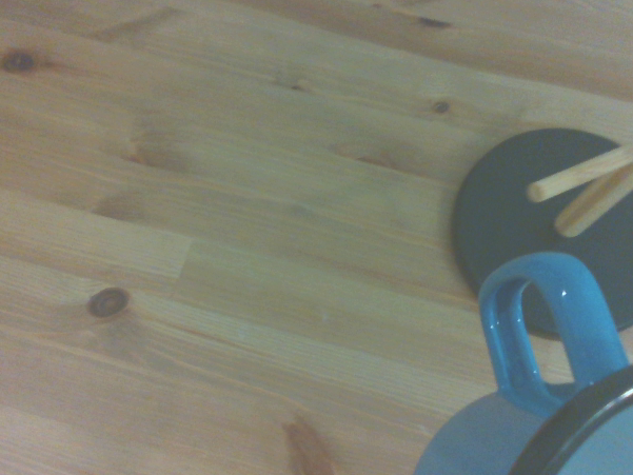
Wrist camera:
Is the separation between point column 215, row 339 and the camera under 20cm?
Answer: no
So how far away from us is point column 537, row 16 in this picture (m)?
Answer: 0.527m
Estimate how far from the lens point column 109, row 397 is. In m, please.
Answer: 0.409m
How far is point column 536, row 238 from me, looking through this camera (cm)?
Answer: 44.5cm
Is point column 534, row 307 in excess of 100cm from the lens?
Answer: no
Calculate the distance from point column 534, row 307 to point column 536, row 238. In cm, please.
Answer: 4.8cm
